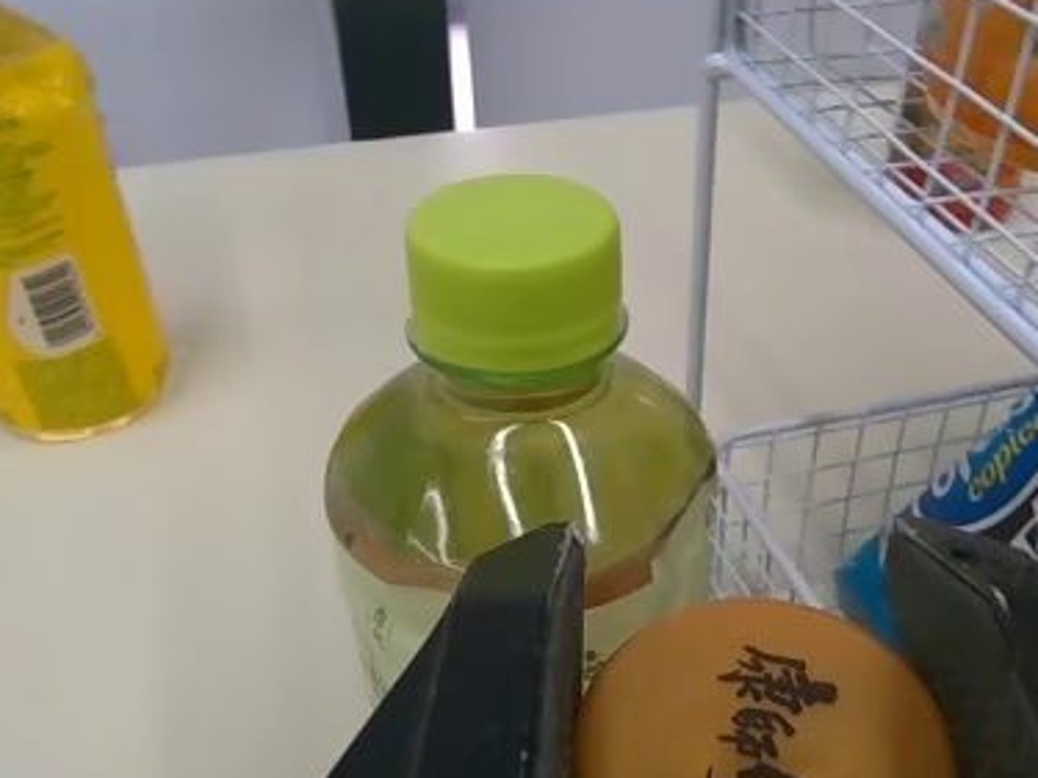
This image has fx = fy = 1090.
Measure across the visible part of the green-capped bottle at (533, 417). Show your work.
True size ≈ 5.6 cm
Edges: (331, 454), (680, 391)
Size in the image = √((680 − 331)² + (454 − 391)²) = 355 px
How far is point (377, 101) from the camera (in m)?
0.71
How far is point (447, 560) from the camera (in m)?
0.15
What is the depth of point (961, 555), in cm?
8.8
